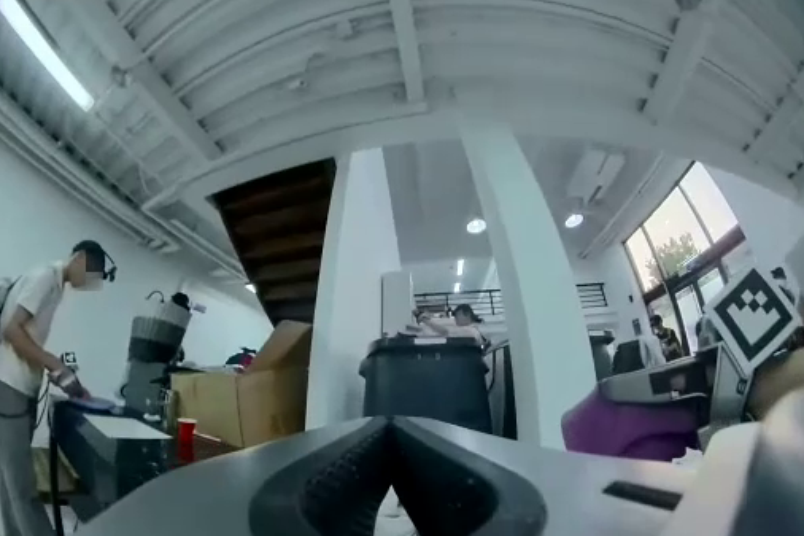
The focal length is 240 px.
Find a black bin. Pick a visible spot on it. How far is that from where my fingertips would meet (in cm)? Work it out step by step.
Where the fingertips would meet: at (404, 411), depth ≈ 11.0 cm
Black bin: at (439, 380), depth ≈ 95.2 cm
Forward = object depth - fingertip depth = 95.2 - 11.0 = 84.2 cm
Right of the fingertips ≈ 20.4 cm
Down from the fingertips ≈ 27.6 cm
Total distance = sqrt(forward^2 + right^2 + down^2) = sqrt(84.2^2 + 20.4^2 + 27.6^2) = 90.9 cm
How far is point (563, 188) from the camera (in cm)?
245.6
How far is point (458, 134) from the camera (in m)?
1.443
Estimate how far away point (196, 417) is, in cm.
81.5
